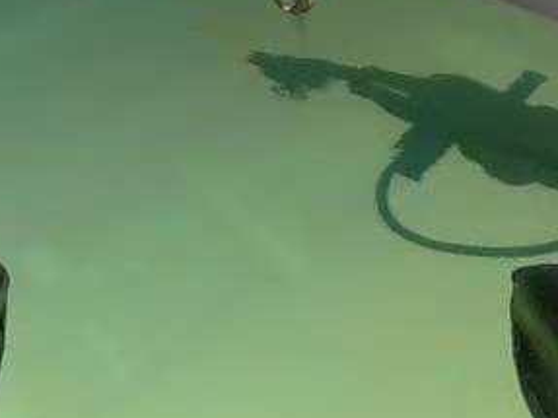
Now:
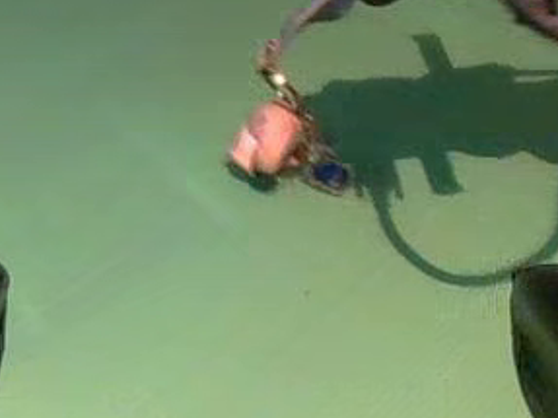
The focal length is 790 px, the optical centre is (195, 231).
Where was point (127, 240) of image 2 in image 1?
[201, 294]
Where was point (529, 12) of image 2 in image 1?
moved
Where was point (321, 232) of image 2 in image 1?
[391, 283]
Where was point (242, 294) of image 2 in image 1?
[314, 346]
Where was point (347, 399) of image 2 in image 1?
out of view
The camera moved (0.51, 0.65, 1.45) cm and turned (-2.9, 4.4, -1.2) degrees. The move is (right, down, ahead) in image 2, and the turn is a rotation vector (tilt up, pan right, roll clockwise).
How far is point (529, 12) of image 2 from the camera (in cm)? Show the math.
Match in image 1: it moved, so can't triangulate
Depth by eye ≈ 22.1 cm
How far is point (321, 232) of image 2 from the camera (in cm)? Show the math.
Match in image 1: (391, 283)
Lens distortion: small
Corrected for the turn = (391, 283) rotated by (2.9, -4.4, 1.2) degrees = (327, 246)
Disparity in y = 246 − 232 = 14 px
Pixels from centre = 246 − 231 = 15 px
Depth = (focal length × move down − pixels from centre × move ahead) / disparity = (790 × 0.65 − 15 × 1.45) / 14 = (513.5 − 21.75) / 14 = 491.75 / 14 = 35.1 cm
